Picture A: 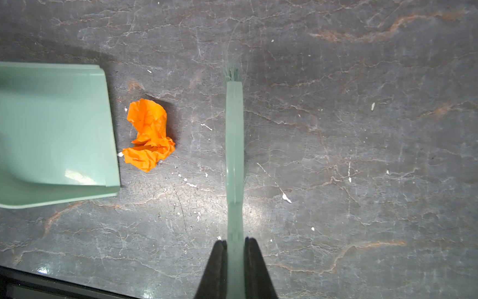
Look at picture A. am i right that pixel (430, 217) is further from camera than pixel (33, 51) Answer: Yes
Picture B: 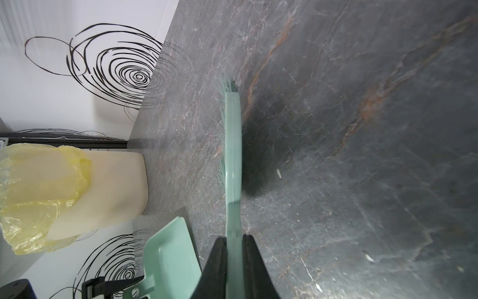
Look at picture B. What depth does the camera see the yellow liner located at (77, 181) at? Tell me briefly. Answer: It's 16.0 inches away.
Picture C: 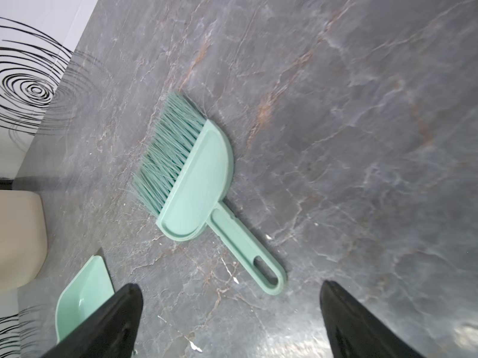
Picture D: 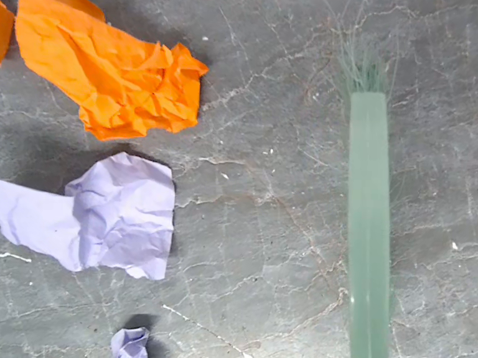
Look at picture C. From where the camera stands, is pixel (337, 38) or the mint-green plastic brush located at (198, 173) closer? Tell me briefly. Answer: The nearer one is pixel (337, 38).
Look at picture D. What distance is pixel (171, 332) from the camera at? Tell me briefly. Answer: Looks like 9.8 inches.
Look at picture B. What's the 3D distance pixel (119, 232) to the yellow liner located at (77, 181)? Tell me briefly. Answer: The distance is about 16.8 inches.
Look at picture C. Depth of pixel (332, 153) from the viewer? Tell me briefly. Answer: Roughly 5.4 inches.
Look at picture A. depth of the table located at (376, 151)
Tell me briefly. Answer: Estimated at 9.4 inches.
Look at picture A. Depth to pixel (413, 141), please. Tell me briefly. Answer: I'd say 9.3 inches.
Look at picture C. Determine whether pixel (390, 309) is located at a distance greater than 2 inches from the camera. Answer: Yes
